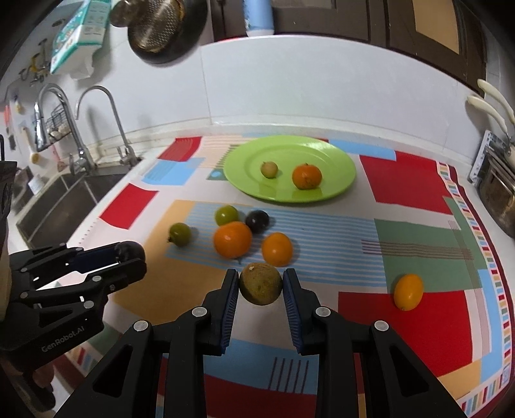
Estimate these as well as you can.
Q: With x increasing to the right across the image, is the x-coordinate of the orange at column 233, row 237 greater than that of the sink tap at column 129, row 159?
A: yes
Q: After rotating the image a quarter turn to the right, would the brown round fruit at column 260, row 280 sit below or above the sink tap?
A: below
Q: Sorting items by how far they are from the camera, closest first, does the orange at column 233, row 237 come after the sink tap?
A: no
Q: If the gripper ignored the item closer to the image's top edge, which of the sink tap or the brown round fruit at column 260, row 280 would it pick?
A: the brown round fruit
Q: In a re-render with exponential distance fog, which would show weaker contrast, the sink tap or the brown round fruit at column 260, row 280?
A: the sink tap
